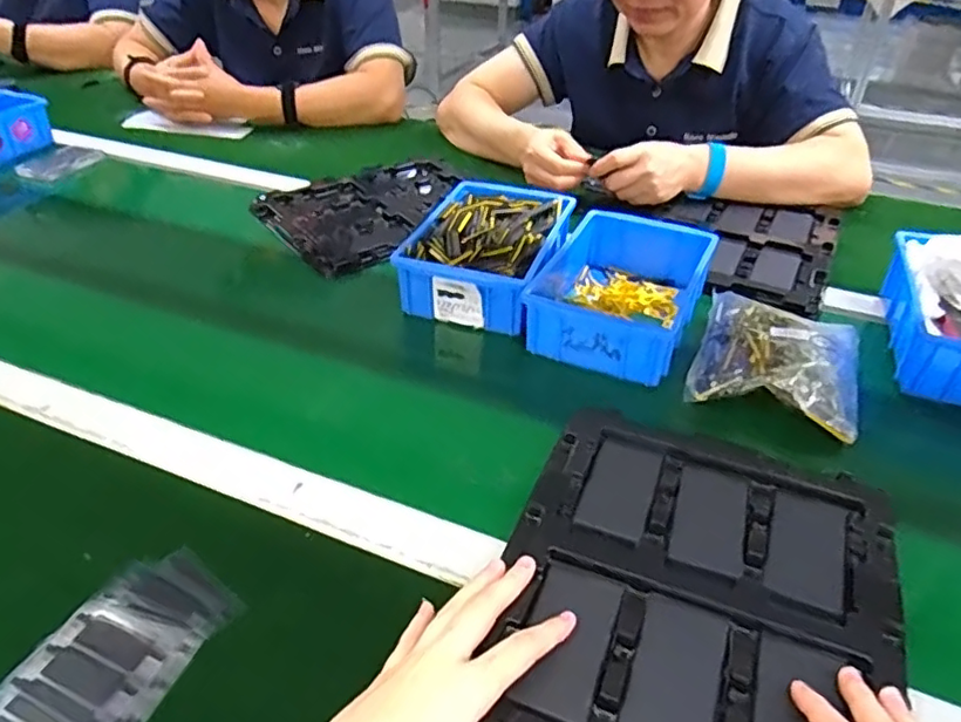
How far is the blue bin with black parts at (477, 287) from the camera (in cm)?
72.9
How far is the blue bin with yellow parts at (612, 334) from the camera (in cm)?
67.4
